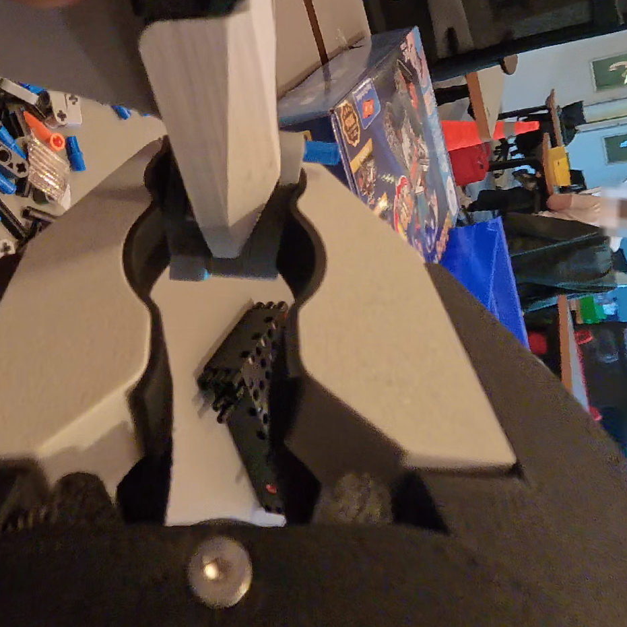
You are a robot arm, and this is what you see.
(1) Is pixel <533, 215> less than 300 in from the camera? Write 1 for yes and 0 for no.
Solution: 1
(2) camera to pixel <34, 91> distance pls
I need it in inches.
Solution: 7 in
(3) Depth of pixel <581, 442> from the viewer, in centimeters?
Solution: 8 cm
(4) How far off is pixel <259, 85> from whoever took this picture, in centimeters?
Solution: 8 cm
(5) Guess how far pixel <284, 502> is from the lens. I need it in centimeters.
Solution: 34 cm
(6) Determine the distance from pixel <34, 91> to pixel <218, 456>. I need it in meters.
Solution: 0.21 m
